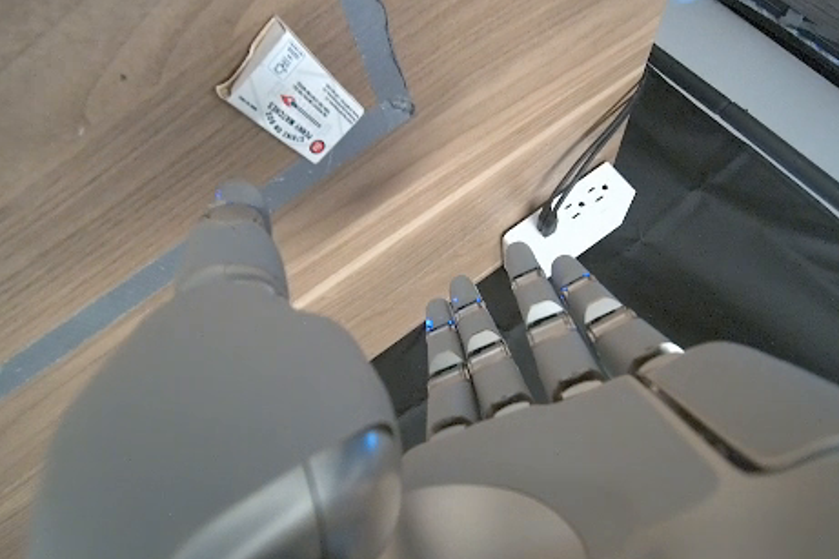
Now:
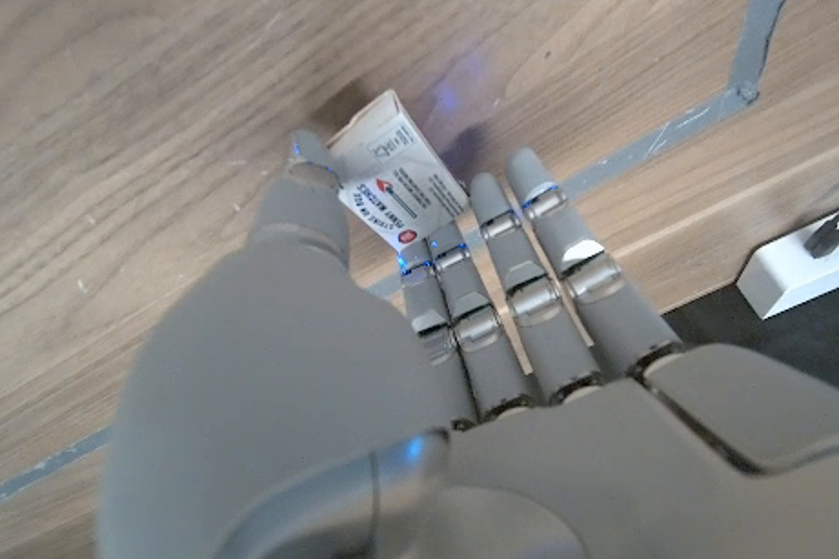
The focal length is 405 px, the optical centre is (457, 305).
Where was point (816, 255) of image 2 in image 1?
[545, 235]
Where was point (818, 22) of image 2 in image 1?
[437, 41]
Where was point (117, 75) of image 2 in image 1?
out of view
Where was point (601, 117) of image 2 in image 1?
[246, 137]
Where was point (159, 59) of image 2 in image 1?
out of view
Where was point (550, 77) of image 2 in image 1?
[146, 101]
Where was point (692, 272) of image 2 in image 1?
[456, 263]
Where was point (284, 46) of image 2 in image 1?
out of view
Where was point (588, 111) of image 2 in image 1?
[225, 132]
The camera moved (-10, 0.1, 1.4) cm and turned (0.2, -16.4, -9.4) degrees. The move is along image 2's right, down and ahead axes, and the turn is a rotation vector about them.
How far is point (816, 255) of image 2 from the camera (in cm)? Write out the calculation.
In image 1: (545, 235)
Lens distortion: small
Corrected for the turn = (545, 235) rotated by (-0.2, 16.4, 9.4) degrees = (690, 256)
Shift in x = 690 − 816 = -126 px
Pixels from centre = 690 − 457 = 233 px
Depth = (focal length × move right − pixels from centre × move ahead) / shift = (405 × (-10) − 233 × 1.4) / (-126) = (-4050 − 326.2) / (-126) = -4376.2 / (-126) = 34.7 cm
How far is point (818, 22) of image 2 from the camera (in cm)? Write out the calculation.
In image 1: (437, 41)
Lens distortion: small, but non-square pixels can throw off triangulation
Estimated depth ≈ 19.2 cm
